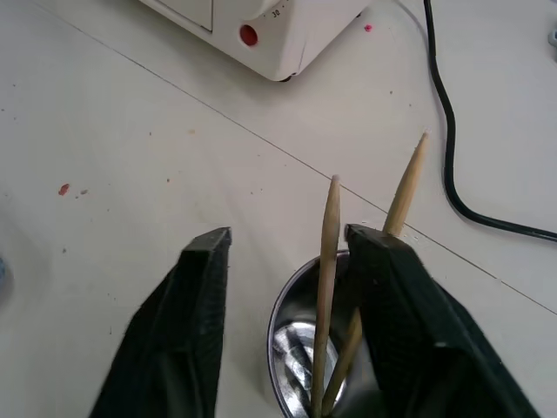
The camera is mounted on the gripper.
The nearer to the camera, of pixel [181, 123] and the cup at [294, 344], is the cup at [294, 344].
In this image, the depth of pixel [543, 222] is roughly 233 mm.
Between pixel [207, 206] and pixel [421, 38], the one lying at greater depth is pixel [421, 38].
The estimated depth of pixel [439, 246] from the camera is 214 mm.
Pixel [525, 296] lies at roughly 206 mm from the camera.
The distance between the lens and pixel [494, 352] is 60 mm.
